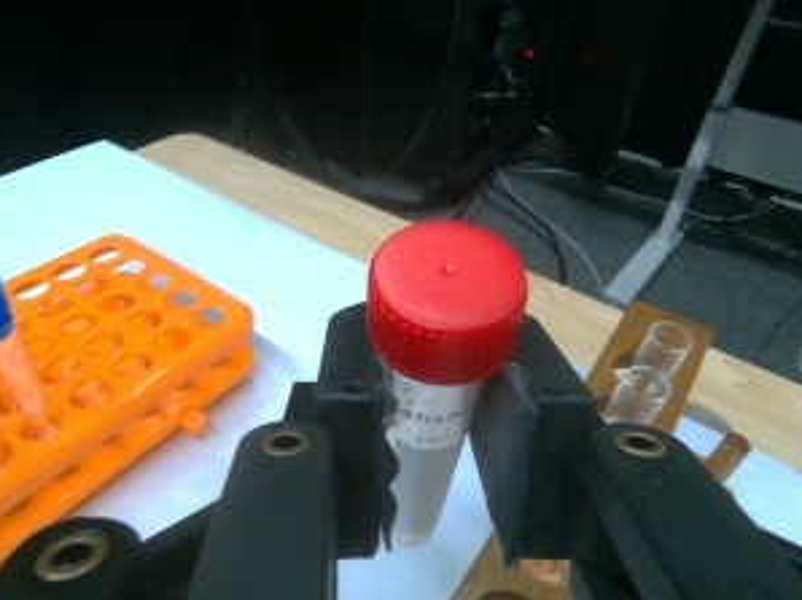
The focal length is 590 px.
would the red cap at x=448, y=273 be more than 9 millimetres across
yep
Give me the direct distance from the orange rack at x=135, y=332 to the red cap at x=448, y=273. Measure in mm. Number only.
242
What depth does the camera see the red cap at x=448, y=273 at in mm? Number only.
80
